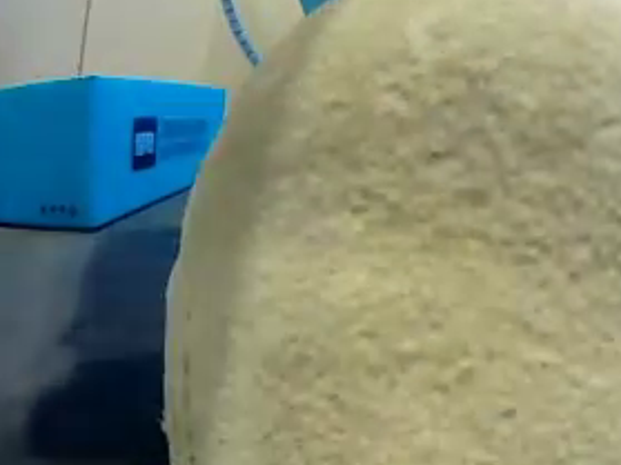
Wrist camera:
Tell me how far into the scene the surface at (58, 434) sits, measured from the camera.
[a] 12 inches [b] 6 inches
[b]
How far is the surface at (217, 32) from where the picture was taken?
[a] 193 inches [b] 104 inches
[b]
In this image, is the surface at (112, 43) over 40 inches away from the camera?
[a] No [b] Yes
[b]
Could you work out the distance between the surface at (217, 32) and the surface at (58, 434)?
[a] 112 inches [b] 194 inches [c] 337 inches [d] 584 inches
[a]
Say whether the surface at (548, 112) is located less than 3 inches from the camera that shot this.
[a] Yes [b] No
[a]
